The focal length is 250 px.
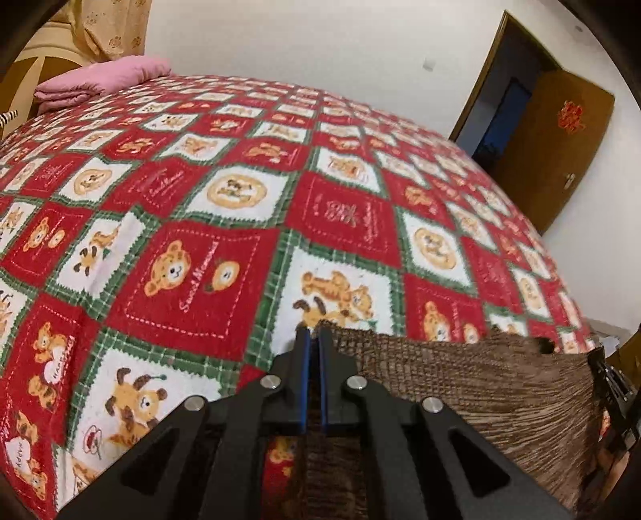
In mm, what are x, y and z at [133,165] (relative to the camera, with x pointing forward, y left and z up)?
(208, 208, 125)

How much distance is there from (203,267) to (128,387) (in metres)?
0.09

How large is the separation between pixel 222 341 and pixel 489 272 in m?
0.28

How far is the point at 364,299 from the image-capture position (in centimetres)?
15.7

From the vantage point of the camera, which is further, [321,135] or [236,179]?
[321,135]

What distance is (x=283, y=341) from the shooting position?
0.12 meters

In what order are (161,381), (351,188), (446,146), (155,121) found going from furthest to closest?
1. (446,146)
2. (155,121)
3. (351,188)
4. (161,381)

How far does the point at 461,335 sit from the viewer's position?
16.1 centimetres

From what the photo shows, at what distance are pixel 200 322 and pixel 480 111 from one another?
4369 mm

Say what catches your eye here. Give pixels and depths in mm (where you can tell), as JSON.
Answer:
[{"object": "folded pink blanket", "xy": [104, 78]}, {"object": "brown knitted garment", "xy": [473, 384], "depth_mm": 114}]

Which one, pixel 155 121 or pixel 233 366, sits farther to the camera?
pixel 155 121

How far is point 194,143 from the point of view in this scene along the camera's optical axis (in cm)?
25.7

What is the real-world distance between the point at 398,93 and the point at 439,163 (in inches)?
60.08

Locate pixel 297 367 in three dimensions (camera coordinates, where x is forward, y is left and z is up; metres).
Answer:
(0.083, 0.006, -0.034)

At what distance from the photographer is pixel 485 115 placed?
251.5cm

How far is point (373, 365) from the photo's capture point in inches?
4.63

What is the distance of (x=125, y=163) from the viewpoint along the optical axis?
206 millimetres

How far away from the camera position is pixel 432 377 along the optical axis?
0.375ft
